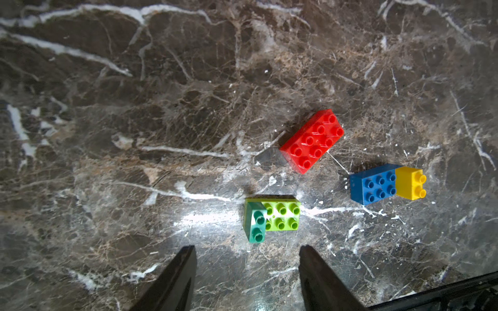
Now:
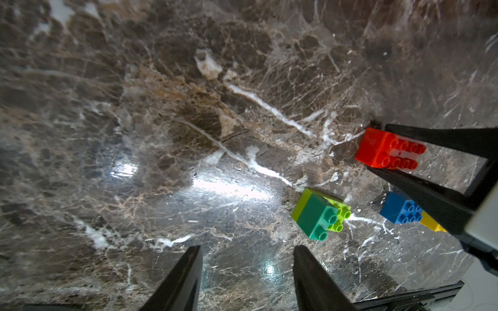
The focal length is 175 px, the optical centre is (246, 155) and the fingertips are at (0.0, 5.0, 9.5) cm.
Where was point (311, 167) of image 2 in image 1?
[243, 180]
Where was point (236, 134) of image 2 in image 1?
[162, 177]
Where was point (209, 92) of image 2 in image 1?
[129, 157]
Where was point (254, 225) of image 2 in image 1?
[210, 243]
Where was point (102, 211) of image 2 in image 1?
[84, 260]
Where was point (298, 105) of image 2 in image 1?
[204, 139]
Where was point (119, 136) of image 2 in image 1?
[80, 206]
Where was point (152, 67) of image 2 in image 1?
[87, 158]
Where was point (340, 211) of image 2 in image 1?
[272, 209]
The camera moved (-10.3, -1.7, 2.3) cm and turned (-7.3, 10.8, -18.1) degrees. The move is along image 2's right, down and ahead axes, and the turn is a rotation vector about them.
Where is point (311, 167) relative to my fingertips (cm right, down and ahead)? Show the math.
In image 1: (243, 180)
Lens distortion: small
Corrected for the turn = (243, 180) rotated by (7.3, -10.8, 18.1) degrees = (206, 151)
Disparity in x = 206 - 311 = -105 px
Pixels from centre = 206 - 246 = -40 px
Depth = (focal length · move right - pixels from centre · move ahead) / disparity = (175 · (-10.3) - (-40) · 2.3) / (-105) = (-1802.5 - (-92)) / (-105) = -1710.5 / (-105) = 16.3 cm
Right of the camera = (x - centre x) · depth / focal length = (311 - 246) · 16.3 / 175 = 6.1 cm
Down from the camera = (y - centre y) · depth / focal length = (167 - 155) · 16.3 / 175 = 1.1 cm
Offset = (right, down, depth) - fingertips = (6.1, 1.1, 16.3) - (0.0, 5.0, 9.5) = (6.1, -3.9, 6.8) cm
Between the fingers? no
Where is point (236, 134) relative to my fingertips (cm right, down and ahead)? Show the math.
In image 1: (162, 177)
Lens distortion: small
Corrected for the turn = (162, 177) rotated by (7.3, -10.8, 18.1) degrees = (118, 120)
Disparity in x = 118 - 236 = -118 px
Pixels from centre = 118 - 246 = -128 px
Depth = (focal length · move right - pixels from centre · move ahead) / disparity = (175 · (-10.3) - (-128) · 2.3) / (-118) = (-1802.5 - (-294.4)) / (-118) = -1508.1 / (-118) = 12.8 cm
Right of the camera ≈ -0.8 cm
Down from the camera ≈ -1.4 cm
Offset = (right, down, depth) - fingertips = (-0.8, -1.4, 12.8) - (0.0, 5.0, 9.5) = (-0.8, -6.4, 3.3) cm
Between the fingers? no
